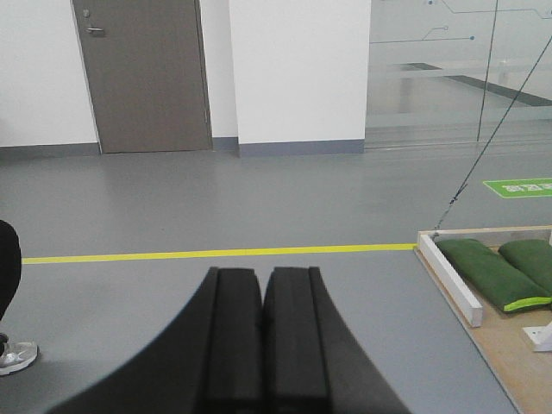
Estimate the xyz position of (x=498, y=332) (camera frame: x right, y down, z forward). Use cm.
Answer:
(73.6, 45.7, 136.6)

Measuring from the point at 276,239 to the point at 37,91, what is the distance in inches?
95.86

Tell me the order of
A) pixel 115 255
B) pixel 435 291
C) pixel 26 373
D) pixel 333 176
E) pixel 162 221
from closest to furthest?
1. pixel 26 373
2. pixel 435 291
3. pixel 115 255
4. pixel 162 221
5. pixel 333 176

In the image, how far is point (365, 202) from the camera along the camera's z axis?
7.810ft

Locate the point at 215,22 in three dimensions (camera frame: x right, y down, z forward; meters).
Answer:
(-0.370, -1.209, 3.129)

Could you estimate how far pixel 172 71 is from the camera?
3.258 metres

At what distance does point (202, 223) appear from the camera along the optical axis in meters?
2.233

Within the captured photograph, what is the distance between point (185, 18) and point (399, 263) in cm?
234.1

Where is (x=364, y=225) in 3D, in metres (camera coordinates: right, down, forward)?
(0.489, 0.184, 2.122)

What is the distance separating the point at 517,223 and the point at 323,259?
3.312 feet

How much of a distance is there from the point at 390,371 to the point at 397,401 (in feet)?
4.336

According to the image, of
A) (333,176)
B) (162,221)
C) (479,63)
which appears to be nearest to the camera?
(162,221)

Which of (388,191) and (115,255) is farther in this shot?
(388,191)

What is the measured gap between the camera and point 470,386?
1.198 meters

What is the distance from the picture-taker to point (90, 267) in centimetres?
188.4

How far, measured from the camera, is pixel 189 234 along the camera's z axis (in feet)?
6.968

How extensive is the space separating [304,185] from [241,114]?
81.7 cm

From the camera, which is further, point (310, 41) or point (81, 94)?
point (81, 94)

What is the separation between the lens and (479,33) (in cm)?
303.5

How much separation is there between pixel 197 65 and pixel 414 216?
1971mm

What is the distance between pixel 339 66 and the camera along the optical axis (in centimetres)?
300.2

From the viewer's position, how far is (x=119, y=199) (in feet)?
8.540

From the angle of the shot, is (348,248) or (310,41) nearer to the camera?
(348,248)
